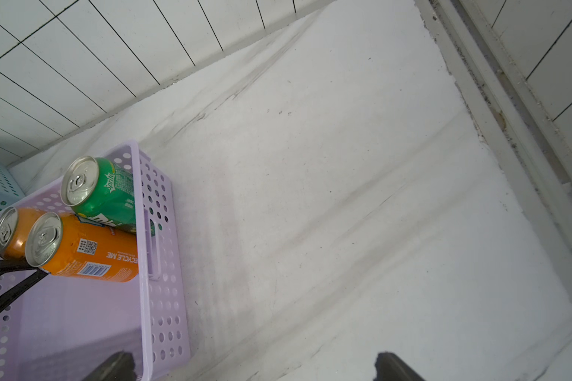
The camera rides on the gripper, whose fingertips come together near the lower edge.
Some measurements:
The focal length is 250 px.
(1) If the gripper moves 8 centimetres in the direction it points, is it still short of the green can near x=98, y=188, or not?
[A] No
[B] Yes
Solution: [B] Yes
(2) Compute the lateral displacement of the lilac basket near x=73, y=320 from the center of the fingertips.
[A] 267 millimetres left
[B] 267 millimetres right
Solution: [A] 267 millimetres left
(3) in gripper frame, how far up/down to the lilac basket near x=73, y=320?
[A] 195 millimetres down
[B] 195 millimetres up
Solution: [A] 195 millimetres down
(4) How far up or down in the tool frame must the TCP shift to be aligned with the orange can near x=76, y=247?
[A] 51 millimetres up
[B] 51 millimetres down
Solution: [B] 51 millimetres down
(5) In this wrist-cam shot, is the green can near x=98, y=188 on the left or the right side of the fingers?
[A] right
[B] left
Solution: [B] left
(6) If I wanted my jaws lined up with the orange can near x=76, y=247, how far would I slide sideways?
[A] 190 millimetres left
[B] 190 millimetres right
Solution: [A] 190 millimetres left
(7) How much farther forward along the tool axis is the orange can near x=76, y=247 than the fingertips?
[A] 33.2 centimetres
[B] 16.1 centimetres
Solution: [B] 16.1 centimetres
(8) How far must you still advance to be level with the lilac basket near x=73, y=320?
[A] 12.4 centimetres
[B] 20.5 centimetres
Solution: [B] 20.5 centimetres
